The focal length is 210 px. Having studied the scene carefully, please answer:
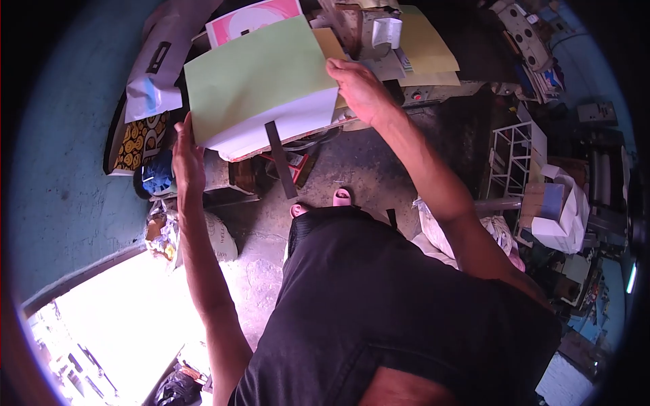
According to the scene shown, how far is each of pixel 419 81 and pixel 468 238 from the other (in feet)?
1.867

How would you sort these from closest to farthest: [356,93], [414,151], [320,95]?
[356,93] → [414,151] → [320,95]

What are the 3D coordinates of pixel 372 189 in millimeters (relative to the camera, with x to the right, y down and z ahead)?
(337, -188, 1513)

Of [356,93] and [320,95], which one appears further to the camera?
[320,95]

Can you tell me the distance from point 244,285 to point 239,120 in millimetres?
1570

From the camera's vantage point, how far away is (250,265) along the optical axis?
1556mm

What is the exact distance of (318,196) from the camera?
1.488 metres

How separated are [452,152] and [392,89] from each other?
142.6 cm

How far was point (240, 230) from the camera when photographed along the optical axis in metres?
1.518

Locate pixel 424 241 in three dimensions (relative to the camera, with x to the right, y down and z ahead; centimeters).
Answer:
(72.8, 19.9, 143.2)

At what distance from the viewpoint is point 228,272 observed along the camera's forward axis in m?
1.578

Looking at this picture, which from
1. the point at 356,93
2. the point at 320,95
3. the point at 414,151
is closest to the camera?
the point at 356,93

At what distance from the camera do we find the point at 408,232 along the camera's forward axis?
1597 mm

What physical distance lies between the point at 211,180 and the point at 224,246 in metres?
0.713

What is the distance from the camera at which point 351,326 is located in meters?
0.180

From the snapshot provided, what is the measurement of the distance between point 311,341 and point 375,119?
11.65 inches

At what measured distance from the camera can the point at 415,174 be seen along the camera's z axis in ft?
1.023

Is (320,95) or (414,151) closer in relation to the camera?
(414,151)

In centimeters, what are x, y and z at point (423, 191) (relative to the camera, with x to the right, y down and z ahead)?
(16.4, -4.0, 32.7)

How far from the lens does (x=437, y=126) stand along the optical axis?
5.132ft

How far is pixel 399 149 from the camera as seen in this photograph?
29.6 centimetres

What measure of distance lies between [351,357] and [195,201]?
0.323 metres
